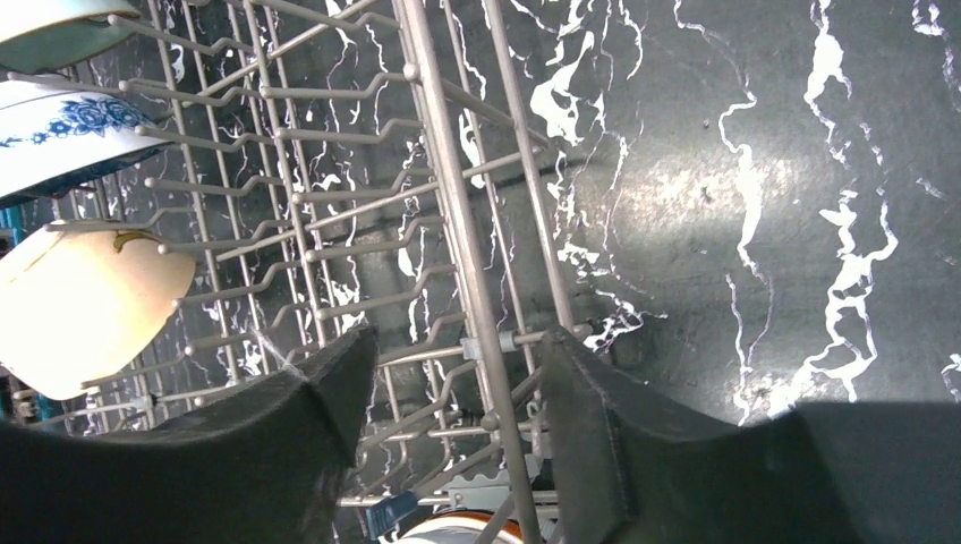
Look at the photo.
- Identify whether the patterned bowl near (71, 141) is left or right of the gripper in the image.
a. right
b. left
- b
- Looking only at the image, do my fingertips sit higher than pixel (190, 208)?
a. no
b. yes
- a
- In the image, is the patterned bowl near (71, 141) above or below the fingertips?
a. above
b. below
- a
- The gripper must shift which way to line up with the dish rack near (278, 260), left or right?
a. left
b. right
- a
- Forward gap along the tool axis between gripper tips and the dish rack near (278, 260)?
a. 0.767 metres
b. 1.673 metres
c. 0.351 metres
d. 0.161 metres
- d
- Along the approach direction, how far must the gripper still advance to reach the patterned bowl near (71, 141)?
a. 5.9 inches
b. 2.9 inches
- a
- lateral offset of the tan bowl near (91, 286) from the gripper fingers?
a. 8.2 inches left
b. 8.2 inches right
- a
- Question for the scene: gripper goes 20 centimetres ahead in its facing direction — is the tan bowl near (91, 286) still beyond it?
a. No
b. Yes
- a
